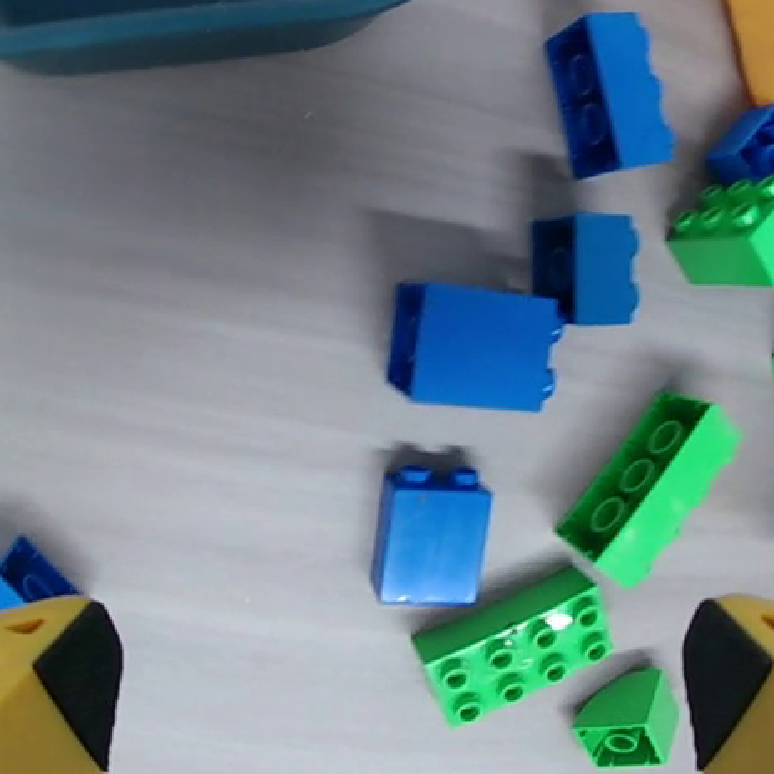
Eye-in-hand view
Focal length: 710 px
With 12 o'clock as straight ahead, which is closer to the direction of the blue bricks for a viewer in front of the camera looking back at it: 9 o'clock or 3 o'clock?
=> 9 o'clock
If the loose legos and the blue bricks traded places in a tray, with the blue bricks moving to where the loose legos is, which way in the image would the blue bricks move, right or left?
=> left
